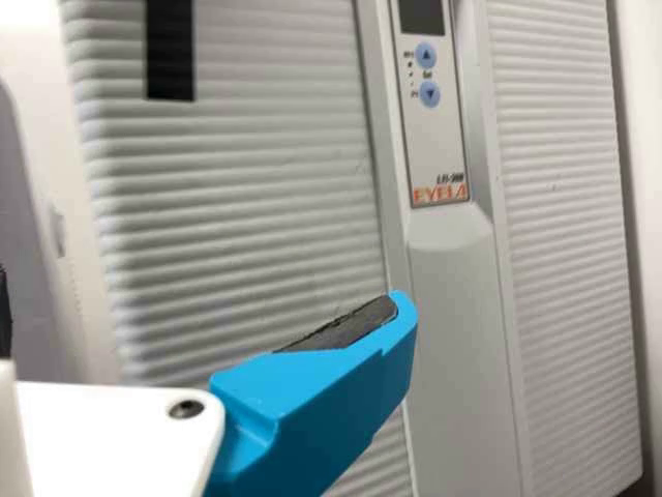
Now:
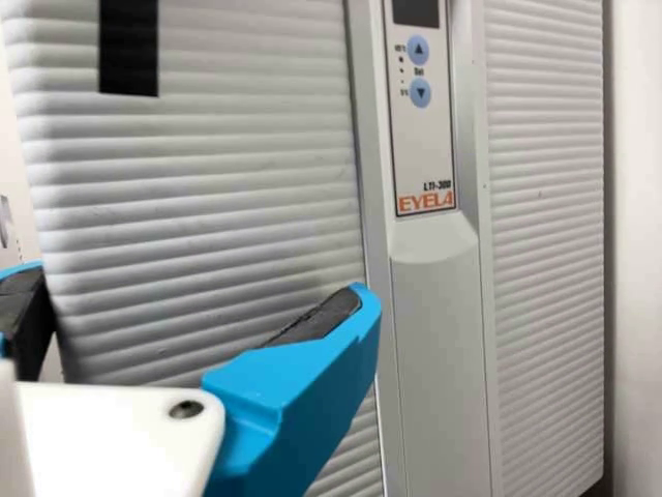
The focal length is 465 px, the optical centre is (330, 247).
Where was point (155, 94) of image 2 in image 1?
[193, 100]
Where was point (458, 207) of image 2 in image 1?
[472, 199]
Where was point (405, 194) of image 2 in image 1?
[420, 186]
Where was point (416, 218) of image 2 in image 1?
[430, 210]
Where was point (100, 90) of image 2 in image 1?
[148, 97]
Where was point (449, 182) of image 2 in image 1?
[462, 176]
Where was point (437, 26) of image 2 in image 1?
[442, 33]
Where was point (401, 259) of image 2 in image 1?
[418, 247]
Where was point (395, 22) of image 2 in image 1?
[403, 31]
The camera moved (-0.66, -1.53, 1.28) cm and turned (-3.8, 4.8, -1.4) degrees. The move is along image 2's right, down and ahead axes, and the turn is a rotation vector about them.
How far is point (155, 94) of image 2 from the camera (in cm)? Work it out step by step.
Match in image 1: (193, 100)
Lens distortion: small
Corrected for the turn = (193, 100) rotated by (3.8, -4.8, 1.4) degrees = (150, 56)
Disparity in y = 56 - 94 = -38 px
Pixels from centre = 56 - 247 = -191 px
Depth = (focal length * move down - pixels from centre * move ahead) / disparity = (465 * (-1.53) - (-191) * 1.28) / (-38) = (-711.45 - (-244.48)) / (-38) = -466.97 / (-38) = 12.3 cm
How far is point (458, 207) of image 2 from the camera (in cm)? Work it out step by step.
Match in image 1: (472, 199)
Lens distortion: small
Corrected for the turn = (472, 199) rotated by (3.8, -4.8, 1.4) degrees = (433, 172)
Disparity in y = 172 - 207 = -35 px
Pixels from centre = 172 - 247 = -75 px
Depth = (focal length * move down - pixels from centre * move ahead) / disparity = (465 * (-1.53) - (-75) * 1.28) / (-35) = (-711.45 - (-96)) / (-35) = -615.45 / (-35) = 17.6 cm
